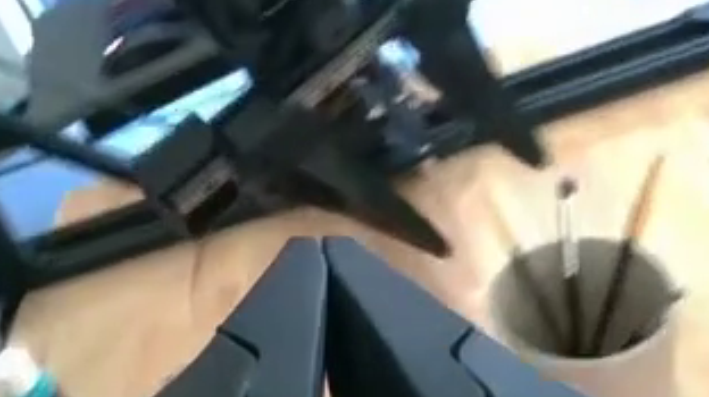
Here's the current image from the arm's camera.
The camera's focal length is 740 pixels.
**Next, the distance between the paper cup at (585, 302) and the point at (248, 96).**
About 218mm.

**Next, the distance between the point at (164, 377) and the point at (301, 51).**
About 366mm.

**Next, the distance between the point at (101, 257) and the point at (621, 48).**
About 533mm.

